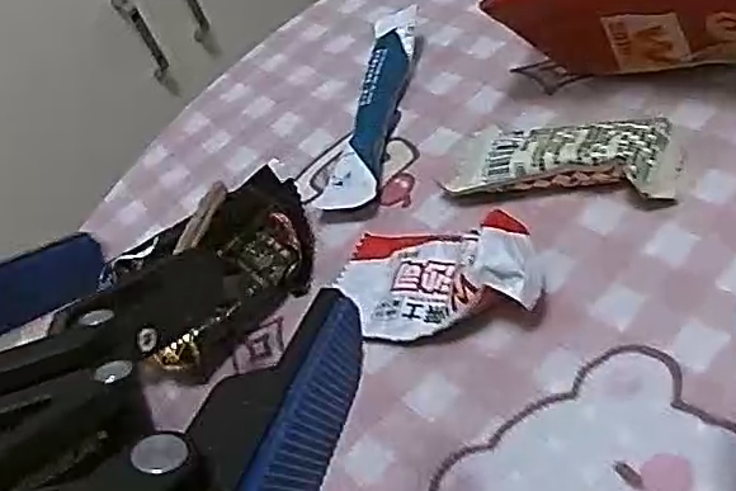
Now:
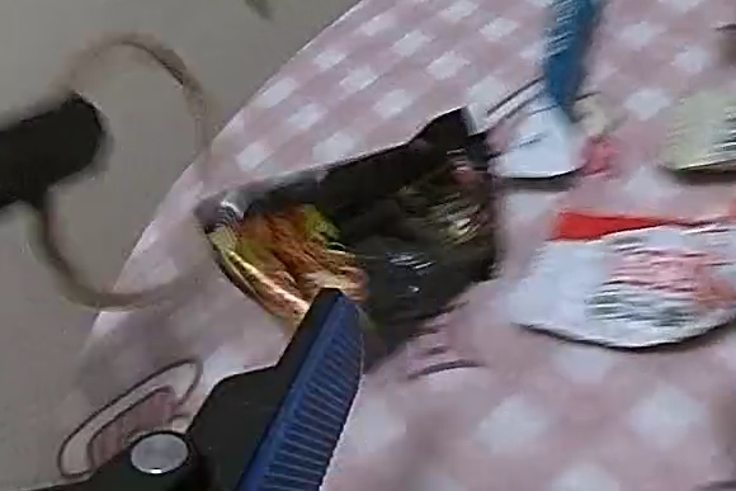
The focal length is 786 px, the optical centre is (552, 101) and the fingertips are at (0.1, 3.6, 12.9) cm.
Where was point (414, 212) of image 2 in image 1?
[245, 247]
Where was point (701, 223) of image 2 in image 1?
[462, 237]
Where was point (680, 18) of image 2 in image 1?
[480, 64]
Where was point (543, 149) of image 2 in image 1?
[349, 186]
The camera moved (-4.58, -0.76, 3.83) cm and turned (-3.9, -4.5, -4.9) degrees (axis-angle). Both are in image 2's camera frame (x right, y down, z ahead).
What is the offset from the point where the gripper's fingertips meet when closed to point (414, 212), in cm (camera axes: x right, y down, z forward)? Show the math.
In image 1: (245, 247)
Lens distortion: too large to triangulate
Estimated depth ≈ 19.9 cm
Right of the camera = (x - centre x) * depth / focal length = (414 - 552) * 19.9 / 786 = -3.5 cm
Down from the camera = (y - centre y) * depth / focal length = (212 - 101) * 19.9 / 786 = 2.8 cm
Offset = (right, down, depth) - fingertips = (-3.5, 2.8, 19.9) - (0.1, 3.6, 12.9) = (-3.6, -0.8, 7.0) cm
Is that point where the fingertips would close? no
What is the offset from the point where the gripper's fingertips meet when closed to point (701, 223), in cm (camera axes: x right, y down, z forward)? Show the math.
In image 1: (462, 237)
Lens distortion: small
With the camera's turn undone = (462, 237) rotated by (3.9, 4.5, 4.9) degrees = (516, 176)
Disparity in x = 516 - 701 = -185 px
Pixels from centre = 516 - 552 = -36 px
Depth = (focal length * move right - pixels from centre * move ahead) / disparity = (786 * (-4.58) - (-36) * 3.83) / (-185) = (-3599.88 - (-137.88)) / (-185) = -3462 / (-185) = 18.7 cm
Right of the camera = (x - centre x) * depth / focal length = (701 - 552) * 18.7 / 786 = 3.5 cm
Down from the camera = (y - centre y) * depth / focal length = (223 - 101) * 18.7 / 786 = 2.9 cm
Offset = (right, down, depth) - fingertips = (3.5, 2.9, 18.7) - (0.1, 3.6, 12.9) = (3.4, -0.7, 5.8) cm
Is that point where the fingertips would close? no
